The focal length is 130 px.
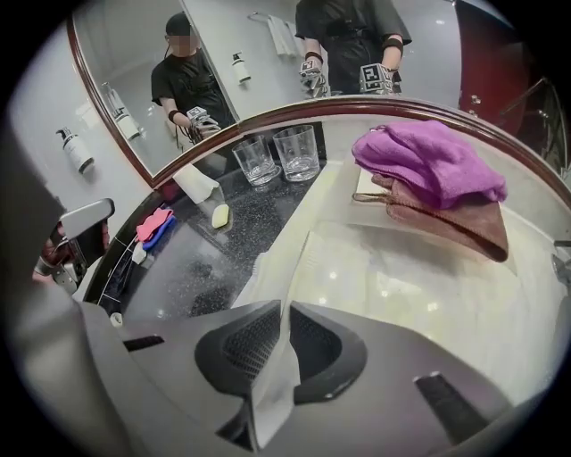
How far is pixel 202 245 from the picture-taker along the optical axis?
232 millimetres

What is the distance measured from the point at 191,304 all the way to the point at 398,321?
0.853ft

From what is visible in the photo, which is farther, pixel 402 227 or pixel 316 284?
pixel 316 284

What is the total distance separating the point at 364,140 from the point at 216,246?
28.3cm

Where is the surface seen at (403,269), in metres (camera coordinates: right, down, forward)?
(0.130, 0.042, 0.119)

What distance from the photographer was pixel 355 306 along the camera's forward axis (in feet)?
0.377

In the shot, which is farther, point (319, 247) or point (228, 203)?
point (228, 203)

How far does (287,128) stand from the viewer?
261 mm

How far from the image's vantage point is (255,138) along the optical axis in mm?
273

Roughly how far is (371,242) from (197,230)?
0.328 meters

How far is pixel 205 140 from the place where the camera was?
31.6 cm

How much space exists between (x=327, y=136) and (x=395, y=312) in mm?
312

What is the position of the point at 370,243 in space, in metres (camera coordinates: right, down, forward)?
(0.103, 0.014, 0.150)

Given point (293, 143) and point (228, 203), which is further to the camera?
point (228, 203)

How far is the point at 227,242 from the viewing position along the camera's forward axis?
21.8 cm

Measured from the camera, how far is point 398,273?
11.8 cm

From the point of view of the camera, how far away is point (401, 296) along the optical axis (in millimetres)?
104

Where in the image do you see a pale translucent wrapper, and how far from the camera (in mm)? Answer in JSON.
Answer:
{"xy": [277, 278], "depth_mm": 157}
